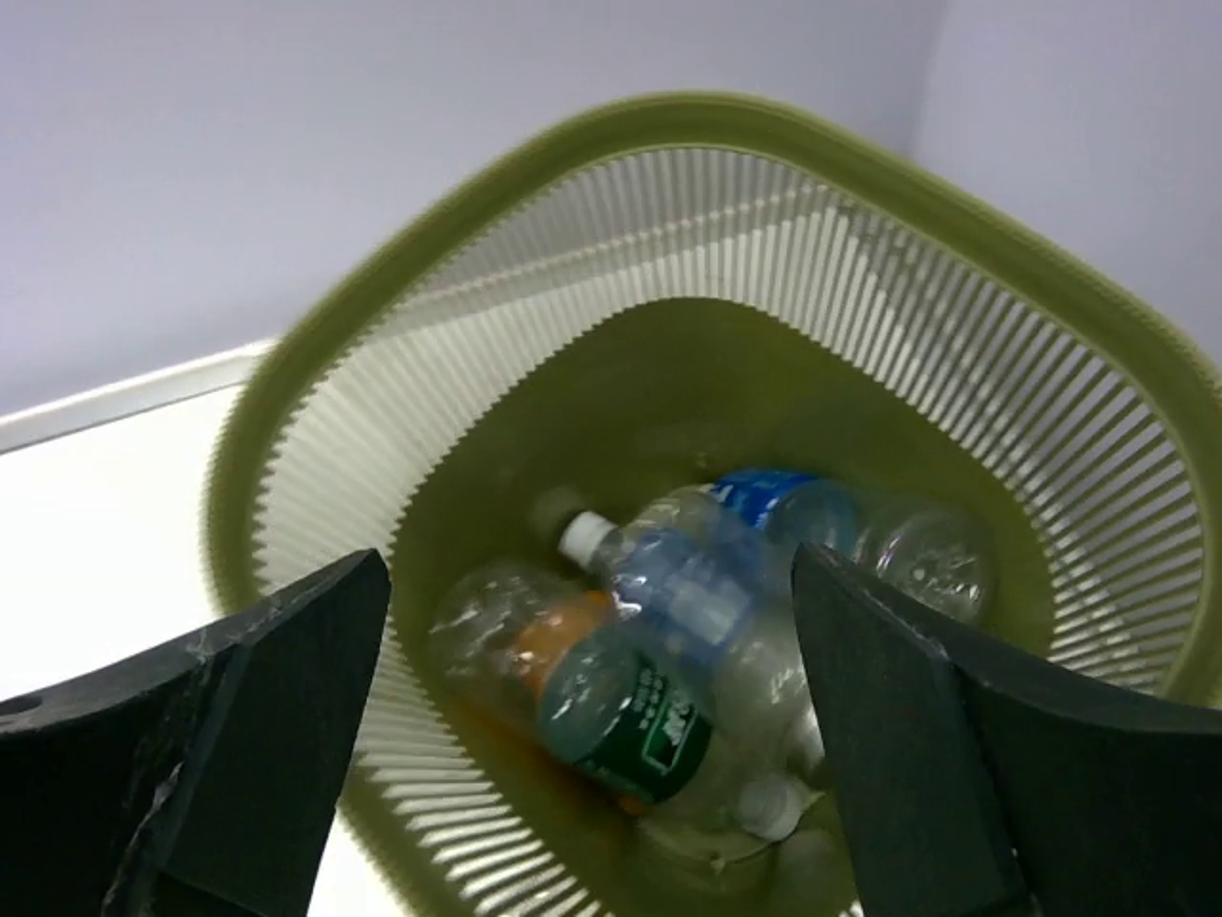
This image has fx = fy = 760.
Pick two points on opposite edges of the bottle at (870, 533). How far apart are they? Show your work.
Physical span ~ 14.0 cm
Opposite edges: (718, 480), (993, 577)
Apparent span = sqrt((993 - 718)**2 + (577 - 480)**2) = 292 px
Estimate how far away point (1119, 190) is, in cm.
38.4
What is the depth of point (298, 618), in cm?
10.8
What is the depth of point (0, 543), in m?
0.575
